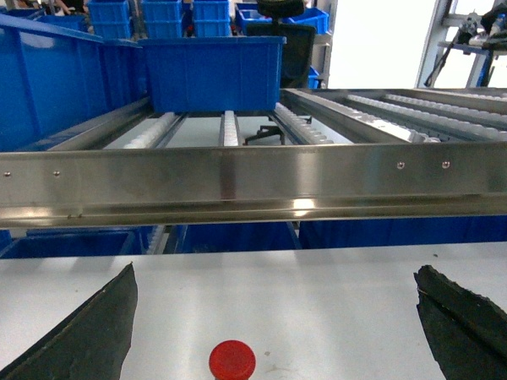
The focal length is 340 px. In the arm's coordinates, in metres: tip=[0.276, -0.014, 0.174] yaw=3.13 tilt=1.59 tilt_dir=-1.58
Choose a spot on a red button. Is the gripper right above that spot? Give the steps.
Red button: pixel (231, 362)
Spot straight below the gripper: below the picture
Offset right in the picture ≈ -0.020 m
Offset up in the picture ≈ 0.101 m
Picture right, in the arm's axes = (cos(yaw), sin(yaw)) = (cos(3.13), sin(3.13)) = (-1.000, 0.012)
Picture up, in the arm's axes = (-sin(yaw), cos(yaw)) = (-0.012, -1.000)
Move = offset right * picture right + offset up * picture up = -0.020 * (-1.000, 0.012) + 0.101 * (-0.012, -1.000) = (0.019, -0.101) m
Target = tip + move = (0.276, -0.014) + (0.019, -0.101) = (0.295, -0.115) m
Length of the move = sqrt(0.019^2 + (-0.101)^2) = 0.103 m
Lined up (within 0.02 m)? 0.103 >= 0.02, so no
